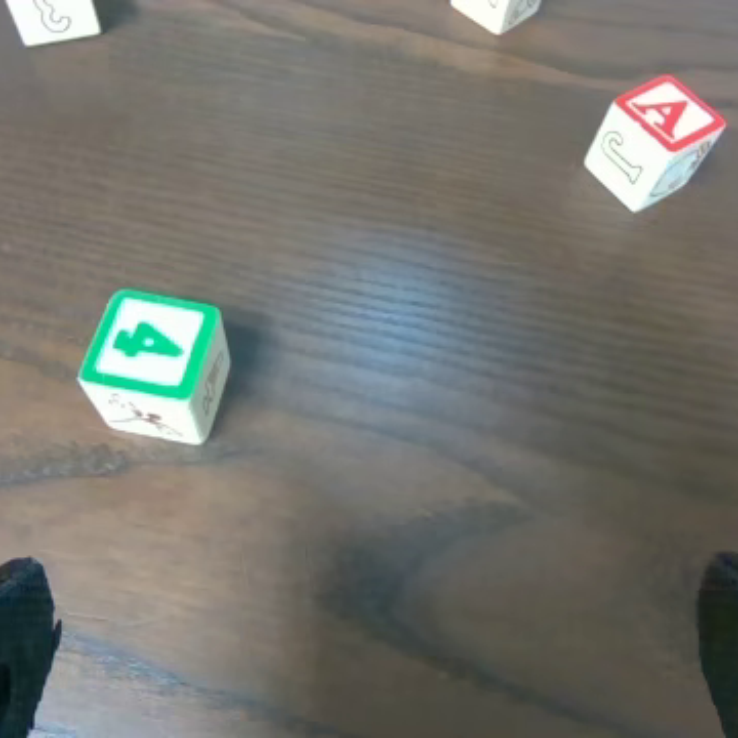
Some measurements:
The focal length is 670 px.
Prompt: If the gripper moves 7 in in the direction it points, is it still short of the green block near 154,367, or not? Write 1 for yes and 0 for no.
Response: 0

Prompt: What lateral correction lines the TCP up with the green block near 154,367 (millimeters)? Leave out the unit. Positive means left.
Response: 54

